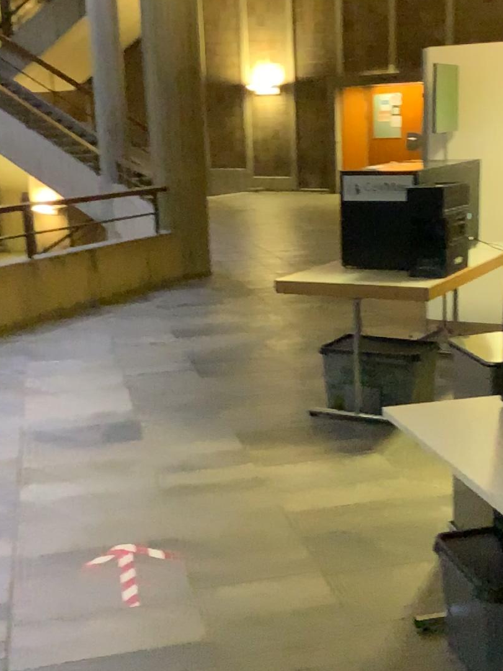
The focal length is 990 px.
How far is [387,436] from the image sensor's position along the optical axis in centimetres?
471

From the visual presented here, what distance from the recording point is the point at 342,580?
337 cm

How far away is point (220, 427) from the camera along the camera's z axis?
4.94 meters

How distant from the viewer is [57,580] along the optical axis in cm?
345

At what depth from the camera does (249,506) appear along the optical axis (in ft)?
13.2

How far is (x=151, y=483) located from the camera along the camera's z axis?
14.1 ft

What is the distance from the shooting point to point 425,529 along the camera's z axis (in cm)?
378

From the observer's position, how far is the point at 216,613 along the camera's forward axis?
3.18 meters
